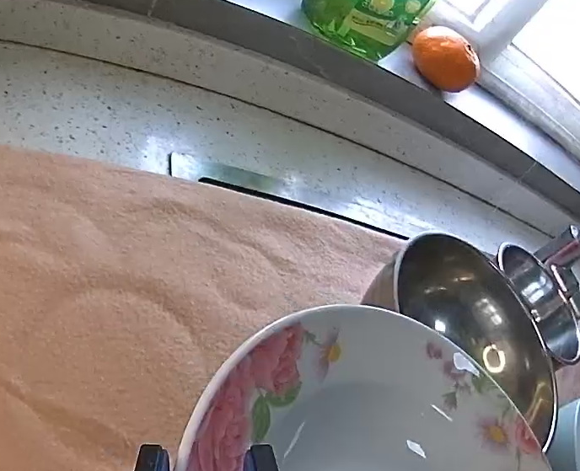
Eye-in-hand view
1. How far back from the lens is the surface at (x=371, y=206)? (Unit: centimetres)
48.2 cm.
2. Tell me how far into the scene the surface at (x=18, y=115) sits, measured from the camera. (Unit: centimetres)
32.5 cm.
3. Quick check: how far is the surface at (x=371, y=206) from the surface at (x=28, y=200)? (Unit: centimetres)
31.5 cm.
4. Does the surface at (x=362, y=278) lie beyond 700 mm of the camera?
No.
